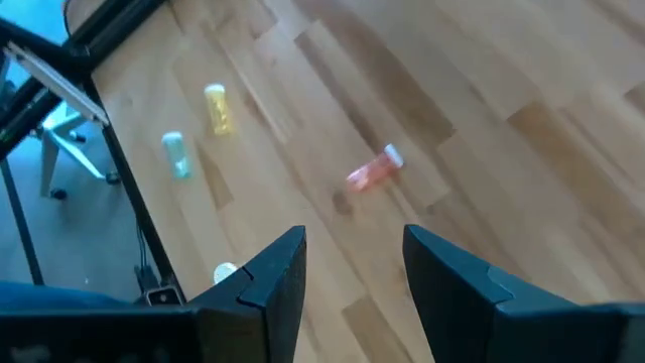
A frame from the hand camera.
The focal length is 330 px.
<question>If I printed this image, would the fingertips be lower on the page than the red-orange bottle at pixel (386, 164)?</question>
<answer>Yes.</answer>
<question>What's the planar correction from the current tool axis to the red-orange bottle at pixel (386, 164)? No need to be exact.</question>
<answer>It's 54mm right and 56mm down in the gripper's frame.</answer>
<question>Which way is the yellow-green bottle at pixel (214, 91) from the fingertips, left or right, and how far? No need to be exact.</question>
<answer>Probably 170mm left.</answer>
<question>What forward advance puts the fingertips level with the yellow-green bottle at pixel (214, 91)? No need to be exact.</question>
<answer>367mm or so.</answer>
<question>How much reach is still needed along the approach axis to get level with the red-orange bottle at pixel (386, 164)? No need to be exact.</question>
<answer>Looks like 261mm.</answer>
